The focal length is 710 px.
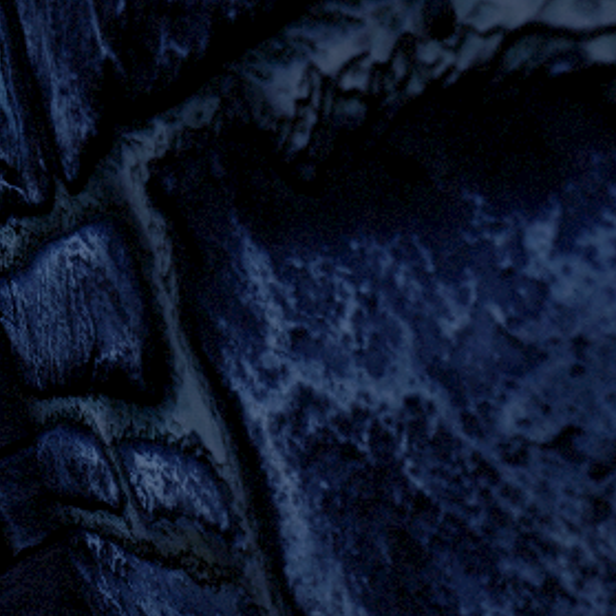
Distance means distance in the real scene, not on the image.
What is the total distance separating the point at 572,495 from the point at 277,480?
14.1 inches

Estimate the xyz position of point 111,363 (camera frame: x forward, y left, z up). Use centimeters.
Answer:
(101, 24, -6)

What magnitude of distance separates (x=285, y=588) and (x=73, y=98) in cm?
57

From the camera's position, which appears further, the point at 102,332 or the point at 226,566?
the point at 102,332

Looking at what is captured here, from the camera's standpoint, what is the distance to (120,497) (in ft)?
3.81

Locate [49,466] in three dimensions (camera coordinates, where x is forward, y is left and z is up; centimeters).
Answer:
(147, 45, -27)

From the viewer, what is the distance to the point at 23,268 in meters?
1.21

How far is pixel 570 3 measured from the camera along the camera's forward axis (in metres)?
0.30

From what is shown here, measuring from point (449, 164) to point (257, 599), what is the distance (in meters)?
0.61

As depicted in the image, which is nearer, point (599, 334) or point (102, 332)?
point (599, 334)

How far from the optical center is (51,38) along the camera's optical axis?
0.82 m

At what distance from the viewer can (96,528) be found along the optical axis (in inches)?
52.5

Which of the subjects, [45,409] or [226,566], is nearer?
[226,566]

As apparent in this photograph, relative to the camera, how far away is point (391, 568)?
23.7 inches

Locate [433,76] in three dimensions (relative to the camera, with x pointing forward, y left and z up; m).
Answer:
(0.38, -0.07, 0.13)

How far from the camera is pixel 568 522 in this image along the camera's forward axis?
421mm

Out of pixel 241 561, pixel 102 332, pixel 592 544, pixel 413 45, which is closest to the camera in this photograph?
pixel 413 45

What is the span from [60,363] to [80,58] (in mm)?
560

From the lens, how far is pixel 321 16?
44 cm

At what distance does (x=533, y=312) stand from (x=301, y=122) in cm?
22

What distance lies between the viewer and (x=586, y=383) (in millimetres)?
371

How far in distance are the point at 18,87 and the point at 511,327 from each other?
0.80 m

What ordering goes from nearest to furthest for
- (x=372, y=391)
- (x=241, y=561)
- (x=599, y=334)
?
(x=599, y=334)
(x=372, y=391)
(x=241, y=561)
